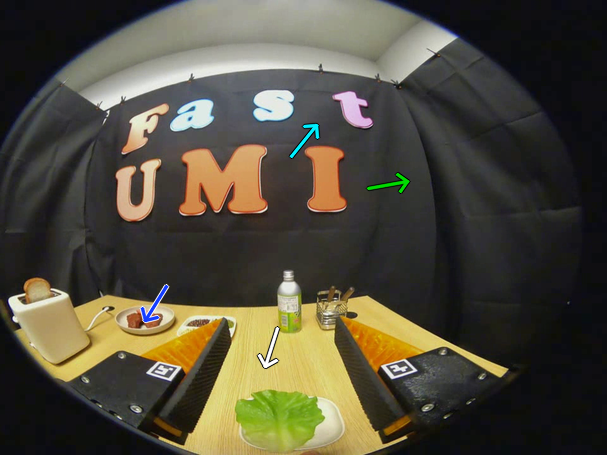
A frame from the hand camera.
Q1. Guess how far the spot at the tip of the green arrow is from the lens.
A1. 87.4 centimeters

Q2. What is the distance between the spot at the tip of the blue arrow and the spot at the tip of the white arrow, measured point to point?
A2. 40.5 centimeters

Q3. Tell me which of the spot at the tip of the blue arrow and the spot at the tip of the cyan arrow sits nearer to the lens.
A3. the spot at the tip of the blue arrow

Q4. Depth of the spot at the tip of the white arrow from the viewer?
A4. 34.0 centimeters

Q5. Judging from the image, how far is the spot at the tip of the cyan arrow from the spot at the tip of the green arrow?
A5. 50.6 centimeters

